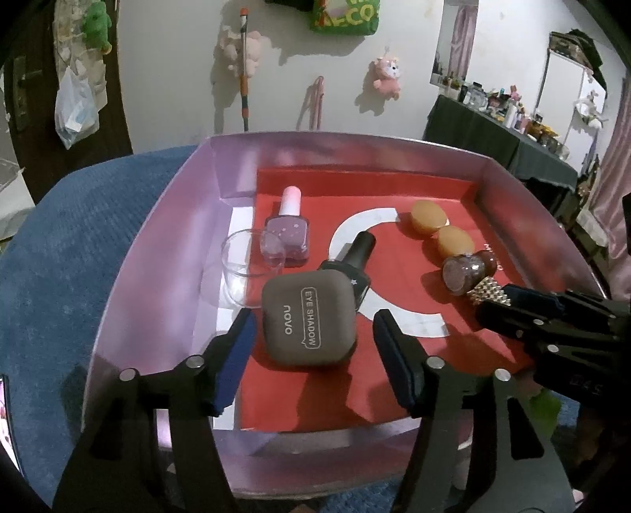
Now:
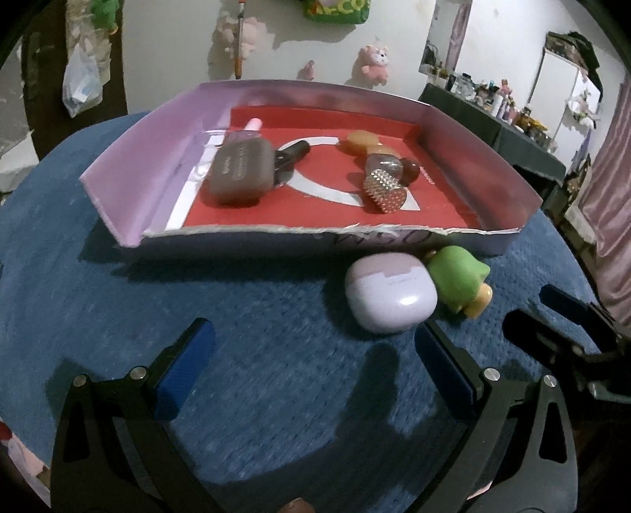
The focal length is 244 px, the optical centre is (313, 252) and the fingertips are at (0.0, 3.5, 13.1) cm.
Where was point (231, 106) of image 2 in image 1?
[255, 165]
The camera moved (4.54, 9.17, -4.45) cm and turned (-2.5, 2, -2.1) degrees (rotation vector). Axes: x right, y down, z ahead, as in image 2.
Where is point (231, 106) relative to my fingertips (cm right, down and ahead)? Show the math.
In image 1: (255, 165)
Lens distortion: too large to triangulate
Depth by eye ≈ 25.3 cm
Right of the camera ≈ -10.2 cm
Down from the camera ≈ -18.1 cm
From the fingertips = (right, down, depth) - fingertips = (-10.2, -18.1, 25.3) - (0.0, 3.5, 13.1) = (-10.2, -21.6, 12.2) cm
Would closing now pinch that exact spot? no
